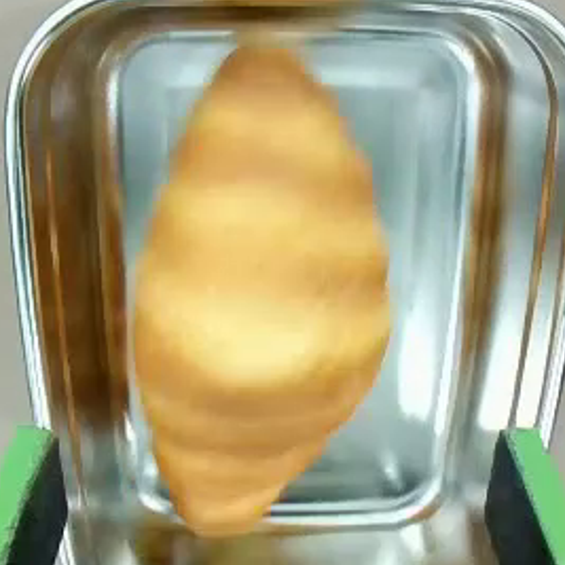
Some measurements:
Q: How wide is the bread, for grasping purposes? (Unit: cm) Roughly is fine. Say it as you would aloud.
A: six centimetres
